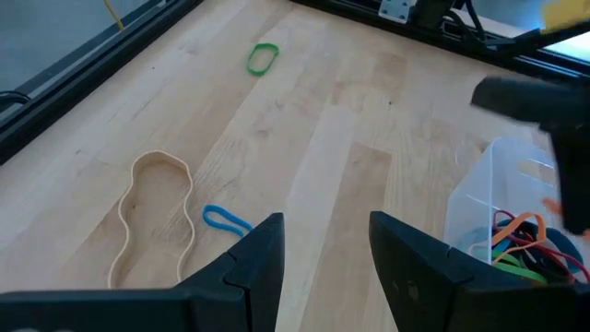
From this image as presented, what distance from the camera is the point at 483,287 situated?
0.181 ft

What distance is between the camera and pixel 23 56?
1.539 m

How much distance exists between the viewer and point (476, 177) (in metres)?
0.279

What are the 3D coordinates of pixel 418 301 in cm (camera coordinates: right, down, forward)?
(2.9, 3.2, 7.1)

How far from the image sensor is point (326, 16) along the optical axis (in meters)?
0.520

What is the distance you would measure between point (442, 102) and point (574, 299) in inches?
17.37

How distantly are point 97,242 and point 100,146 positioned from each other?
105mm

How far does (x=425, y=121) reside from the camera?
0.395 meters

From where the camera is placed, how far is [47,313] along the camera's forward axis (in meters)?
0.035

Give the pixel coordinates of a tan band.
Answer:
(152, 217)

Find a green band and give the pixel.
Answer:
(263, 57)

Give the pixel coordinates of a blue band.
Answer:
(226, 219)

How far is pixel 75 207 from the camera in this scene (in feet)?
0.854

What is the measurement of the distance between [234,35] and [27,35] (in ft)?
6.169

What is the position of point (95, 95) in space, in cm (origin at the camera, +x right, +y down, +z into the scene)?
(-23.1, -8.4, 33.8)

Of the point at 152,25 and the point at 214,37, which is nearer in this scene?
the point at 152,25

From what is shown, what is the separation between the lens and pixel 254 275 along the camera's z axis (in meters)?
0.064

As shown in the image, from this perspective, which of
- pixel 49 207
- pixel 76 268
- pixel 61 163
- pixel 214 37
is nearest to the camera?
pixel 76 268

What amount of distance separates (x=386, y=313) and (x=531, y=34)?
0.497 metres

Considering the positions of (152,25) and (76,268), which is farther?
(152,25)
